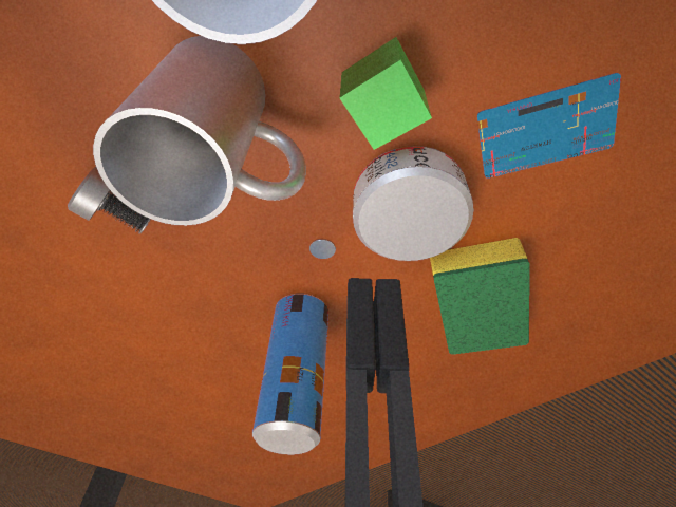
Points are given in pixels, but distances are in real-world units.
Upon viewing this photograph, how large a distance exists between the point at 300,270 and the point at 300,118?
148mm

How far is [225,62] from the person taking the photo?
240 millimetres

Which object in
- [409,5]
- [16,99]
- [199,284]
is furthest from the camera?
[199,284]

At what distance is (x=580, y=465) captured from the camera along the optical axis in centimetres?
235.6

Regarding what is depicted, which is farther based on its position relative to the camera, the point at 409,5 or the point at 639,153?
the point at 639,153

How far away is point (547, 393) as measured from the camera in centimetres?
52.5

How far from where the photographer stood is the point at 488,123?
287 millimetres

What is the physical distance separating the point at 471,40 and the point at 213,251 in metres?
0.259

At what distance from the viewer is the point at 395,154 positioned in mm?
294

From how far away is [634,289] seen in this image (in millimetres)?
394

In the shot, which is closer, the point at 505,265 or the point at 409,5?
the point at 409,5

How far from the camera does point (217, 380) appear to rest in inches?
20.99

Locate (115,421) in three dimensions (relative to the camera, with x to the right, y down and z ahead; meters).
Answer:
(-0.323, 0.245, 0.624)

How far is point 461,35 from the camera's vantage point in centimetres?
25.2

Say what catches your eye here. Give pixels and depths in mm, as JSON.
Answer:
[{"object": "cube", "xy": [385, 94], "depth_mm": 238}, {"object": "mug", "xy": [176, 155], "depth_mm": 265}, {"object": "bolt", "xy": [104, 199], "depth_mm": 313}, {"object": "can", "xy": [411, 204], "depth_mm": 294}, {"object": "card", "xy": [549, 126], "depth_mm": 287}, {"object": "sponge", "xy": [484, 296], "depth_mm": 361}]

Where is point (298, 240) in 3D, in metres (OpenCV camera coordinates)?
(-0.034, -0.011, 0.367)

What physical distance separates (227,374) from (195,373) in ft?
0.128

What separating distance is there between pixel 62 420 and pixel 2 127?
0.494 metres
